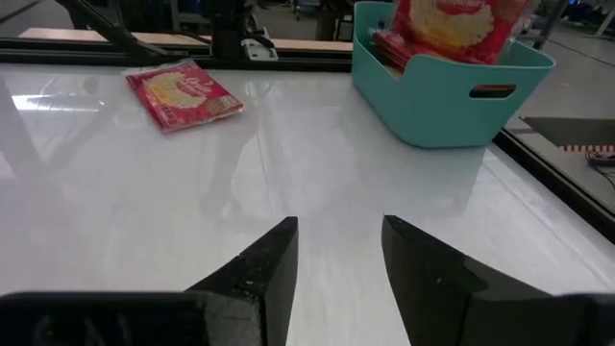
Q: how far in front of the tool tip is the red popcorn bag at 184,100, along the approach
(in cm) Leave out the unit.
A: 31.1
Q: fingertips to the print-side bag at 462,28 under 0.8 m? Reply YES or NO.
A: YES
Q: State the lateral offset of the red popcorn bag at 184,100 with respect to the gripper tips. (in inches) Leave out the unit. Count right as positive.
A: -6.7
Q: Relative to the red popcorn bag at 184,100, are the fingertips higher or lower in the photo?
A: lower
